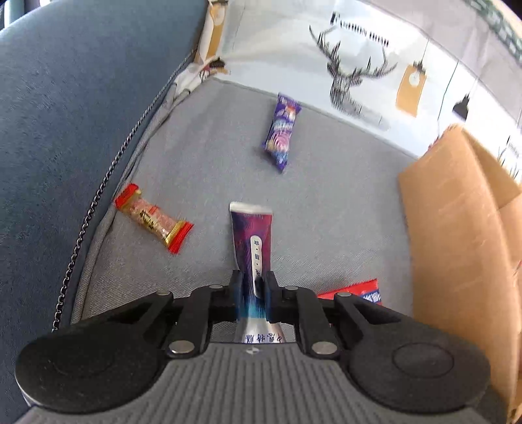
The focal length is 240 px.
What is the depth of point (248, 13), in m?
0.323
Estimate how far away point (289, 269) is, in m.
0.210
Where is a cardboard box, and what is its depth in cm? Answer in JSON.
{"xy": [457, 248], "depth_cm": 18.2}
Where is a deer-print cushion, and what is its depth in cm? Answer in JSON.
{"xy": [359, 72], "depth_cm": 37.5}
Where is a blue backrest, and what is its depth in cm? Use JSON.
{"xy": [65, 114], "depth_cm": 9.8}
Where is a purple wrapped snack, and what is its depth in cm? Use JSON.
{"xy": [281, 132], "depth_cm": 25.9}
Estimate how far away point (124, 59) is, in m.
0.139
